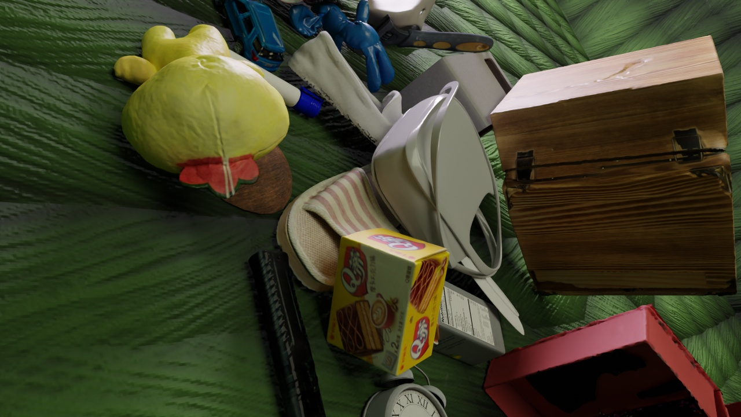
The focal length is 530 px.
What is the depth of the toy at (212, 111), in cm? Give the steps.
Edges: (119, 58), (255, 181)
Real size across the line of sight: about 15.7 cm
Size in pixels = sqrt((255 - 119)^2 + (181 - 58)^2) = 183 px
Distance from the camera = focal length * real size / size in pixels = 530 * 15.7 / 183 = 45.5 cm
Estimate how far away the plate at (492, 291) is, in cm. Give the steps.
Edges: (464, 258), (525, 333)
Real size across the line of sight: about 12.5 cm
Size in pixels = sqrt((525 - 464)^2 + (333 - 258)^2) = 97 px
Distance from the camera = focal length * real size / size in pixels = 530 * 12.5 / 97 = 68.3 cm
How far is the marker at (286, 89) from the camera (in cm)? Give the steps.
Edges: (230, 55), (322, 105)
Real size across the line of sight: about 11.6 cm
Size in pixels = sqrt((322 - 230)^2 + (105 - 55)^2) = 105 px
Distance from the camera = focal length * real size / size in pixels = 530 * 11.6 / 105 = 58.6 cm
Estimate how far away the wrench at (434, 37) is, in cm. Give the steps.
Edges: (375, 26), (489, 50)
Real size across the line of sight: about 18.5 cm
Size in pixels = sqrt((489 - 375)^2 + (50 - 26)^2) = 116 px
Distance from the camera = focal length * real size / size in pixels = 530 * 18.5 / 116 = 84.5 cm
